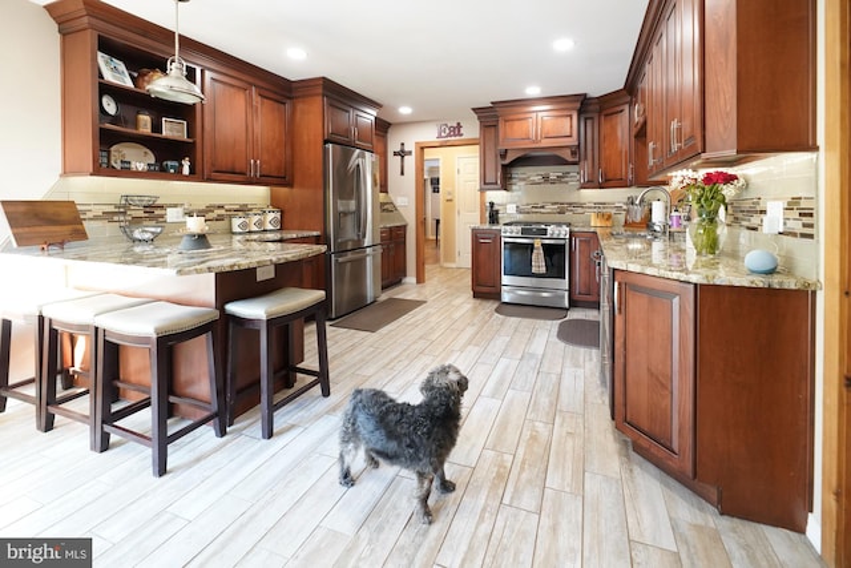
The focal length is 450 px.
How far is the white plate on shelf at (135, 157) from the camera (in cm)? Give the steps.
Edge pixels: (109, 154), (155, 158)
Real span ≈ 34.5 cm
Span in pixels = √((155 - 109)² + (158 - 154)²) = 46 px
Distance from the camera = focal length × real span / span in pixels = 450 × 34.5 / 46 = 337.5 cm
